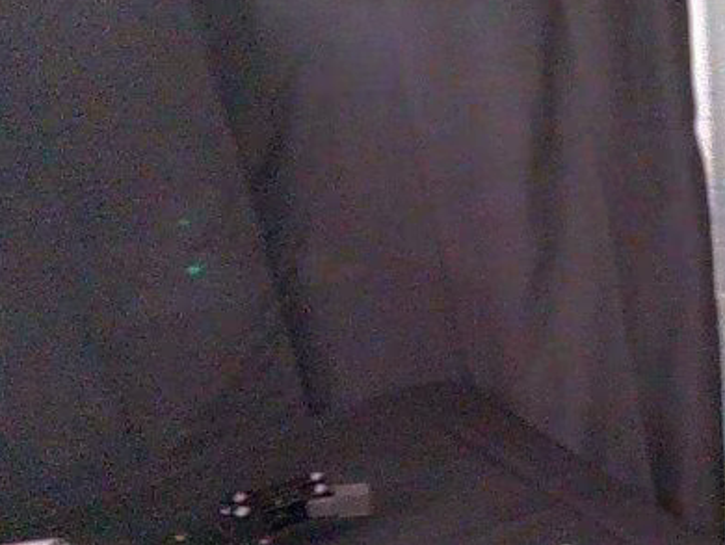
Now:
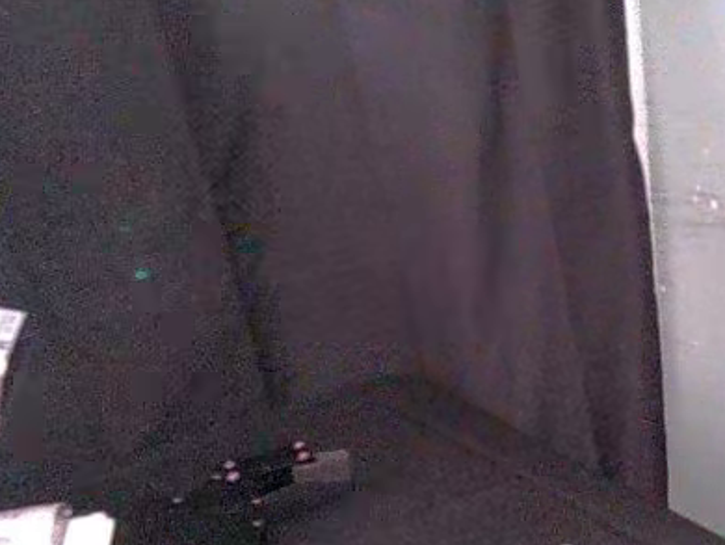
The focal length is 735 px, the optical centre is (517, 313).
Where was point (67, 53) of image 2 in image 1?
[104, 47]
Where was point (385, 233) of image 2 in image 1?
[430, 233]
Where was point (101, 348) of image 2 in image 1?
[138, 351]
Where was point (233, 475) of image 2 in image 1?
[242, 510]
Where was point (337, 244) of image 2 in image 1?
[380, 245]
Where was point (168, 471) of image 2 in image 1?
[198, 483]
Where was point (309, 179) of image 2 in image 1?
[351, 177]
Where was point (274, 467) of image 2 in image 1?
[287, 501]
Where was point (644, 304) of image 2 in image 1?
[705, 311]
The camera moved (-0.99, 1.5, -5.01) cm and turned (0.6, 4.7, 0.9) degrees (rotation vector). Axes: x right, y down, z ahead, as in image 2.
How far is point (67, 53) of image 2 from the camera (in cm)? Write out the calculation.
In image 1: (104, 47)
Lens distortion: small
With the camera's turn undone = (104, 47) rotated by (-0.6, -4.7, -0.9) degrees = (18, 49)
Shift in x = 18 - 67 = -49 px
Pixels from centre = 18 - 517 = -499 px
Depth = (focal length · move right - pixels from centre · move ahead) / shift = (735 · (-0.99) - (-499) · (-5.01)) / (-49) = (-727.65 - 2499.99) / (-49) = -3227.64 / (-49) = 65.9 cm
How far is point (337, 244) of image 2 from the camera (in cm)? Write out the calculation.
In image 1: (380, 245)
Lens distortion: small
With the camera's turn undone = (380, 245) rotated by (-0.6, -4.7, -0.9) degrees = (316, 254)
Shift in x = 316 - 337 = -21 px
Pixels from centre = 316 - 517 = -201 px
Depth = (focal length · move right - pixels from centre · move ahead) / shift = (735 · (-0.99) - (-201) · (-5.01)) / (-21) = (-727.65 - 1007.01) / (-21) = -1734.66 / (-21) = 82.6 cm
